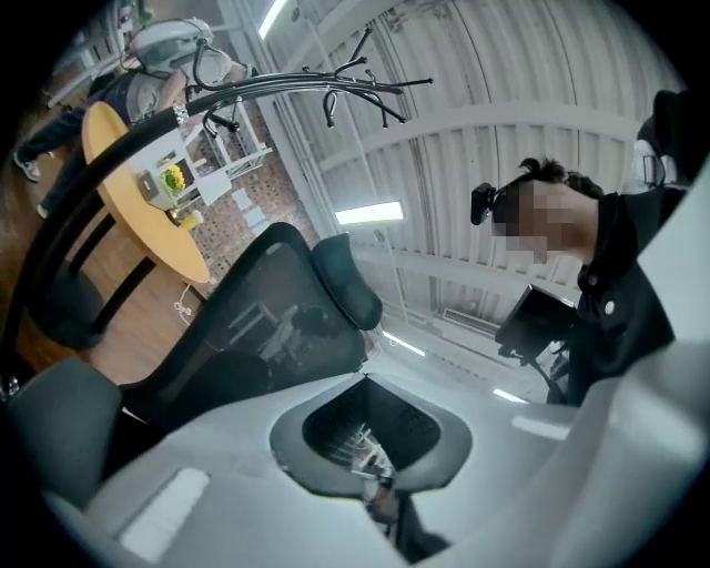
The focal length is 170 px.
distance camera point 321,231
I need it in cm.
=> around 263.7 cm
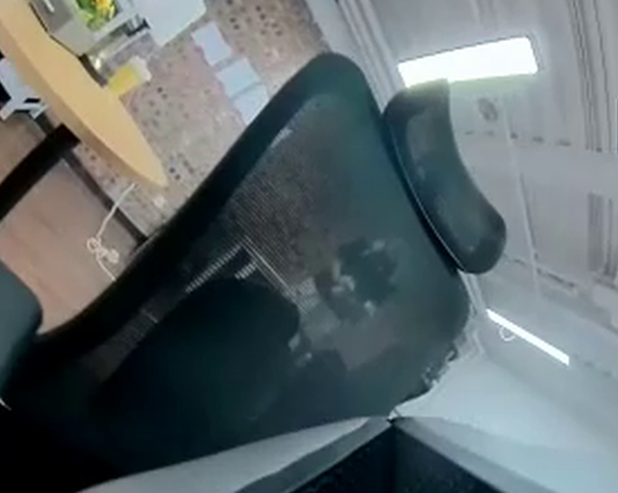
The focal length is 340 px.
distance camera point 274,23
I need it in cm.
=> around 223.4 cm
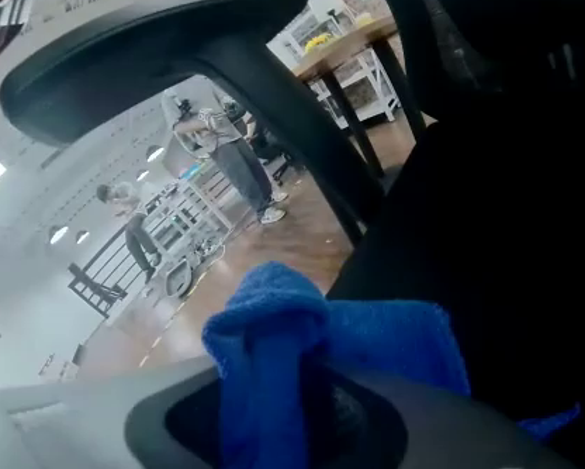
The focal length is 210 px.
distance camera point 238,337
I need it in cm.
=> around 8.0 cm
